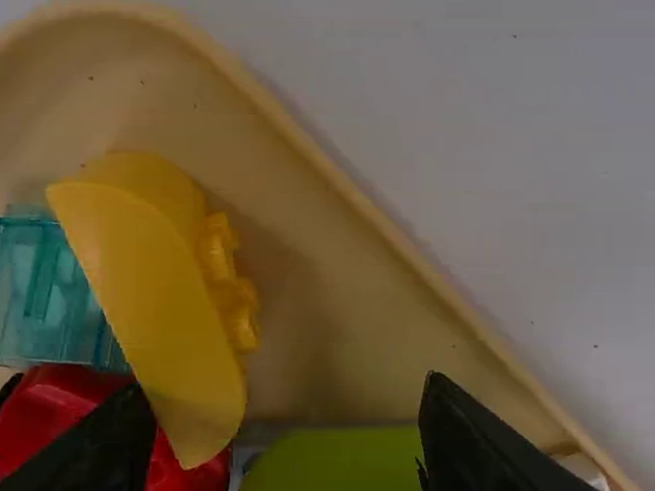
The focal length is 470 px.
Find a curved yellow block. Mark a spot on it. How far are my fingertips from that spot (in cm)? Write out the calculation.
Where the fingertips would meet: pixel (285, 402), depth ≈ 9.5 cm
Curved yellow block: pixel (148, 288), depth ≈ 8.6 cm
Forward = object depth - fingertip depth = 8.6 - 9.5 = -0.9 cm
Right of the fingertips ≈ -2.5 cm
Down from the fingertips ≈ -2.4 cm
Straight-line distance = sqrt(forward^2 + right^2 + down^2) = sqrt((-0.9)^2 + (-2.5)^2 + (-2.4)^2) = 3.6 cm
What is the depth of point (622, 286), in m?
0.13
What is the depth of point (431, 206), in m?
0.12
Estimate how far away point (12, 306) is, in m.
0.10
